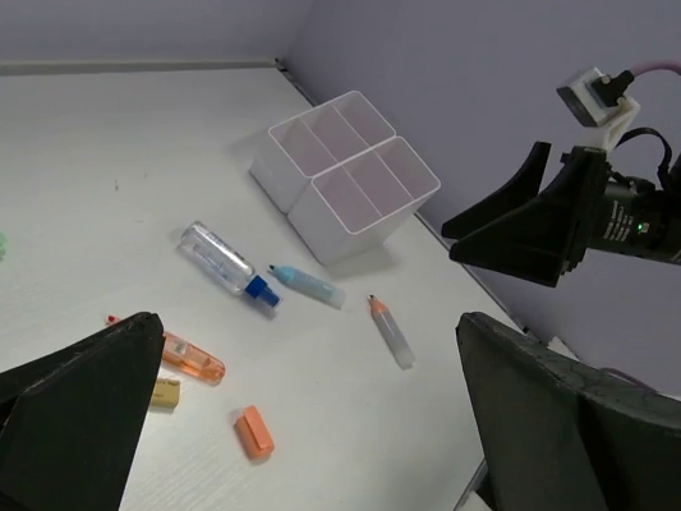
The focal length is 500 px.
Find the distance between the surface at (608, 363) and the surface at (442, 307). Answer: Approximately 12.2 in
Compute the depth of the surface at (608, 363) in camera coordinates. Answer: Approximately 32.0 in
How far does the camera sit from the surface at (442, 307)? Answer: Approximately 29.2 in
